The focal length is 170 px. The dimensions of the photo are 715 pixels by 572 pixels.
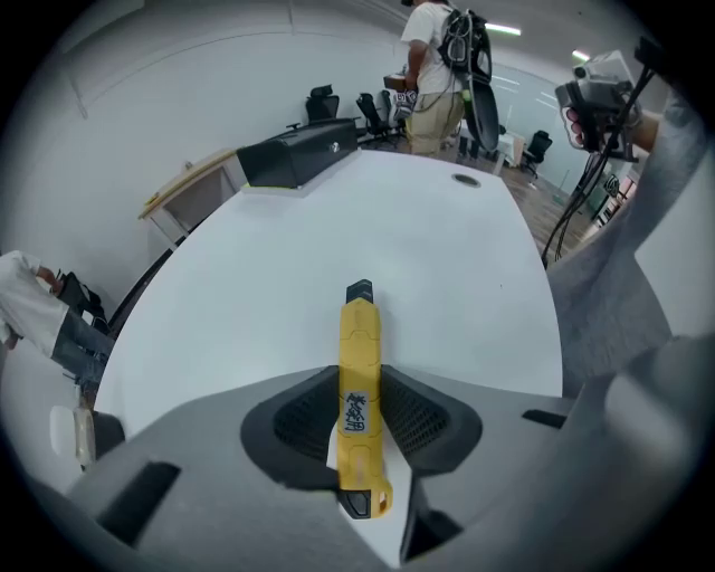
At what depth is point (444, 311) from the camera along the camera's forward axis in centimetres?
14.1

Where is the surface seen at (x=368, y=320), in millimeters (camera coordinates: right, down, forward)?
(6, 22, 104)

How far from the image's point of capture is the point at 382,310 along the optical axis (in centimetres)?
14.5

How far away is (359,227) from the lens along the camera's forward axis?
208 mm

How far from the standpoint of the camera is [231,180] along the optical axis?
5.485 ft

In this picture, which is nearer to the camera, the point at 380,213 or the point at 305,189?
the point at 380,213

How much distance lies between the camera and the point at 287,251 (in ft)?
0.63

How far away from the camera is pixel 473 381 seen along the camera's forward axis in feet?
0.35

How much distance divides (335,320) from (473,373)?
0.12 meters

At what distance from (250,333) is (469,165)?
12.061 ft

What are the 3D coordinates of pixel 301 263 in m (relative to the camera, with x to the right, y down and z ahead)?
(-0.063, -0.024, 0.180)

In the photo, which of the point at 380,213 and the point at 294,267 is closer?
the point at 294,267

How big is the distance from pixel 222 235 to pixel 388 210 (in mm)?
264

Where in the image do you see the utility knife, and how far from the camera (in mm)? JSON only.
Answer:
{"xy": [361, 356], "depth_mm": 96}

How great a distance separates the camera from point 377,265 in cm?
17.3

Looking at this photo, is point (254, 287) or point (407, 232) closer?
point (254, 287)

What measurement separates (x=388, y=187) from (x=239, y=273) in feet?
0.87

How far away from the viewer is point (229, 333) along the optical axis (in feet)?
0.45
